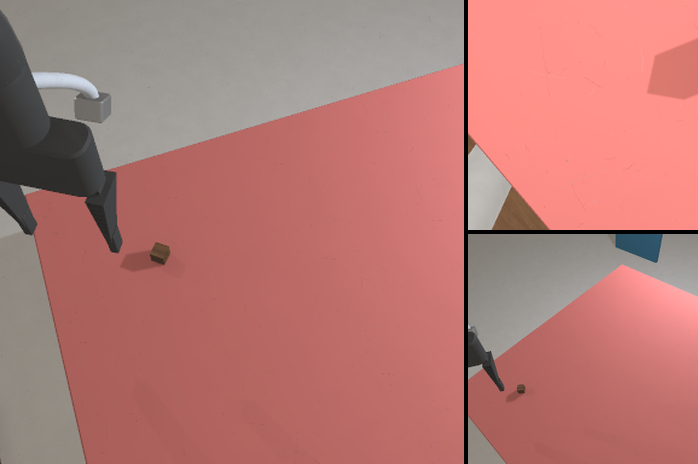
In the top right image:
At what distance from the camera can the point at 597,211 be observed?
246 millimetres

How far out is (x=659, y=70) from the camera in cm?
21.1

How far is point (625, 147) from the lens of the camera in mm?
229

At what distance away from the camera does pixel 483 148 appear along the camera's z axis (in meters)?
0.237
